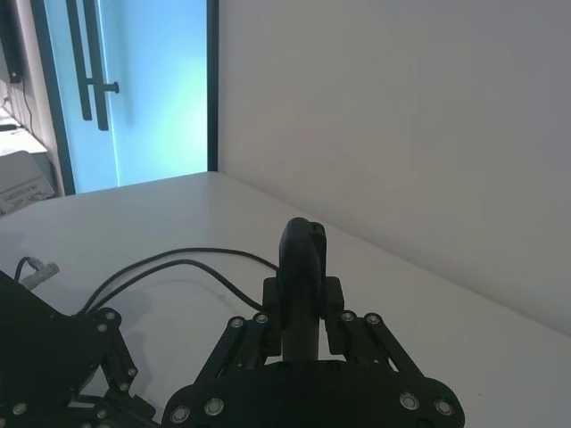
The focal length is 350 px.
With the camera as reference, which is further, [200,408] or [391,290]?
[391,290]

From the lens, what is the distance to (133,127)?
3.681ft

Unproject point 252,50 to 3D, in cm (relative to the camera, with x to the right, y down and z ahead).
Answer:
(-6.0, -30.4, 64.8)

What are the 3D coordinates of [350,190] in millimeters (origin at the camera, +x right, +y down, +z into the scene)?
(103, -38, 553)

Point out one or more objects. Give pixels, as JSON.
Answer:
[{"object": "glass door", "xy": [135, 80]}]

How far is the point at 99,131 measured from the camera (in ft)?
4.230

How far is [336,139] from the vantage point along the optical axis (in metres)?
0.552

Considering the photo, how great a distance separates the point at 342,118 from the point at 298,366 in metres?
0.473

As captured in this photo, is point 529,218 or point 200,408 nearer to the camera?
point 200,408

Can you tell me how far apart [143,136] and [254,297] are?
0.884 metres

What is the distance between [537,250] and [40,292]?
0.538 metres

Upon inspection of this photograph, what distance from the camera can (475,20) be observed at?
1.228ft

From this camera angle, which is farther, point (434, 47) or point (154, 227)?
point (154, 227)

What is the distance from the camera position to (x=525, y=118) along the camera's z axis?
36.3cm

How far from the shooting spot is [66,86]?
1.474 m

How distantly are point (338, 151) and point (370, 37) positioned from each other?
0.166 m

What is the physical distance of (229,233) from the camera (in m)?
0.495

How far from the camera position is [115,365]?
0.190 meters
